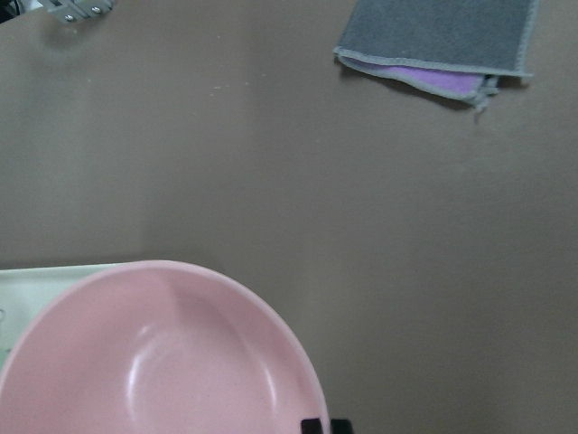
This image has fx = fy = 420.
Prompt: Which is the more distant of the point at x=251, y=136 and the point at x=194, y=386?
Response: The point at x=251, y=136.

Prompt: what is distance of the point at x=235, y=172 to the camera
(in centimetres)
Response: Around 34.4 centimetres.

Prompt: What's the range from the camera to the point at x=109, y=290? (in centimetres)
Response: Around 19.9 centimetres.

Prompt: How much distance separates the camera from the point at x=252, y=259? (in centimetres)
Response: Around 32.5 centimetres.

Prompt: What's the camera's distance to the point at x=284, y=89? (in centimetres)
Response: Around 34.4 centimetres.

